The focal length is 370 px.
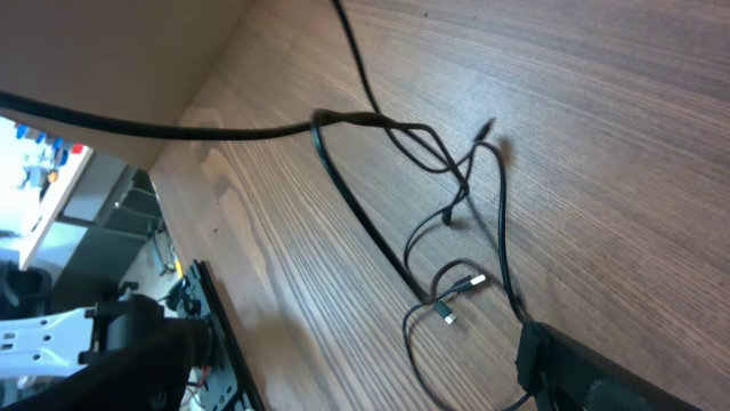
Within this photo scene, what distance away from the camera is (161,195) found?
0.792 metres

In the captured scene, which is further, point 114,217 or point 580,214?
point 114,217

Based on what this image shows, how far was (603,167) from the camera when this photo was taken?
294 millimetres

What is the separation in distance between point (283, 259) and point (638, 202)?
0.389m

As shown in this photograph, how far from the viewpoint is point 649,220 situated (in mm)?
266

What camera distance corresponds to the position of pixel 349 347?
0.392 metres

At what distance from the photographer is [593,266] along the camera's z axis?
0.279 metres

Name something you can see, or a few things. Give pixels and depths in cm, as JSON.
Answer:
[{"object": "crossings", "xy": [439, 160], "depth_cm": 38.9}, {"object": "silver plug", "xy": [462, 282], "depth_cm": 33.6}]

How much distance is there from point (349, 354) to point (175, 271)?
2.079m

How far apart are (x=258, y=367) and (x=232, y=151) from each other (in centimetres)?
37.1

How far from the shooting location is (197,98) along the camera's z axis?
0.822 m

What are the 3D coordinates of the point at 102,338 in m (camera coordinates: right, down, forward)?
(-0.274, 0.142, 0.387)

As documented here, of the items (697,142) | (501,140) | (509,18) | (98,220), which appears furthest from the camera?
(98,220)

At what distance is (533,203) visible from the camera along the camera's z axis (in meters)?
0.319

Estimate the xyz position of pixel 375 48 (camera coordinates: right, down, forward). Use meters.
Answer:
(0.020, -0.213, 0.504)

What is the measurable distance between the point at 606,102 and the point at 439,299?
22.2cm

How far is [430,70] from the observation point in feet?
1.419

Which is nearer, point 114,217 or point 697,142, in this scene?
point 697,142
